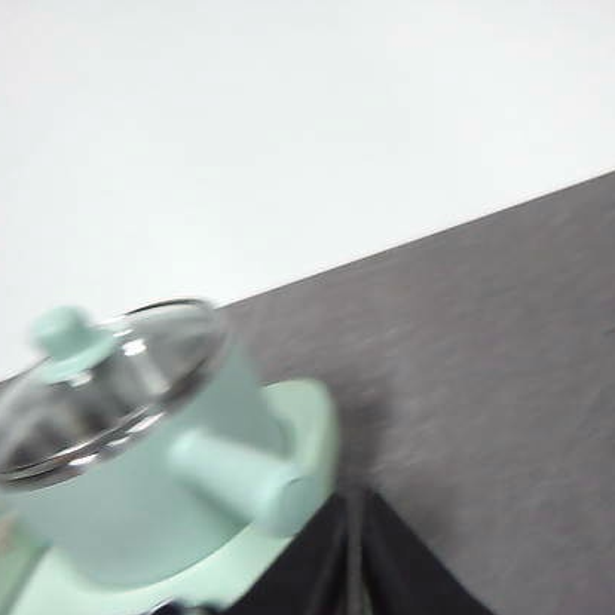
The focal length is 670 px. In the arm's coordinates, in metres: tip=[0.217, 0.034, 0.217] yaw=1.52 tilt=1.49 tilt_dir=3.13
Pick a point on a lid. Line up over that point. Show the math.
Lid: at (109, 378)
Going straight down, the gripper lands: below the image
Gap right in the image ≈ -0.162 m
Gap up in the image ≈ 0.229 m
Image right, in the arm's axes = (cos(yaw), sin(yaw)) = (cos(1.52), sin(1.52)) = (0.051, 0.999)
Image up, in the arm's axes = (-sin(yaw), cos(yaw)) = (-0.999, 0.051)
Move = gap right · image right + gap up · image up = -0.162 · (0.051, 0.999) + 0.229 · (-0.999, 0.051) = (-0.237, -0.150) m
Target = tip + move = (0.217, 0.034) + (-0.237, -0.150) = (-0.020, -0.116) m
Distance to move = √((-0.237)² + (-0.150)²) = 0.280 m
Already lined up (within 0.02 m)? 0.280 ≥ 0.02, so no
